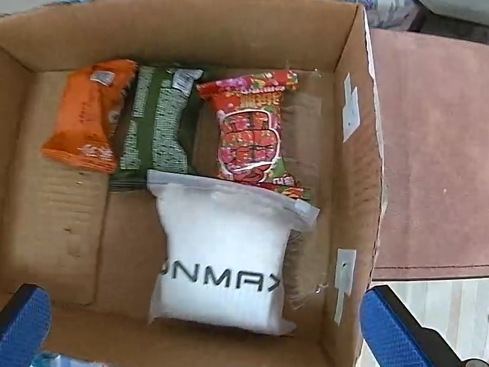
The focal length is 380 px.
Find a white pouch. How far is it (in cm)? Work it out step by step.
Pixel: (228, 232)
Opposite edges: (215, 324), (234, 182)
Size in the image = sqrt((234 - 215)**2 + (324 - 182)**2) = 143 px
Physical size ~ 10.6 cm
Depth = focal length * physical size / size in the image = 380 * 10.6 / 143 = 28.2 cm
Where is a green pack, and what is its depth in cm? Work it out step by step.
Pixel: (161, 131)
Opposite edges: (126, 126), (194, 133)
Size in the image = sqrt((194 - 126)**2 + (133 - 126)**2) = 68 px
Physical size ~ 5.8 cm
Depth = focal length * physical size / size in the image = 380 * 5.8 / 68 = 32.4 cm
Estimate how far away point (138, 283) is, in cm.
32.6
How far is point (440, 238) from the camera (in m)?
0.297
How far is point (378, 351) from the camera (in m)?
0.094
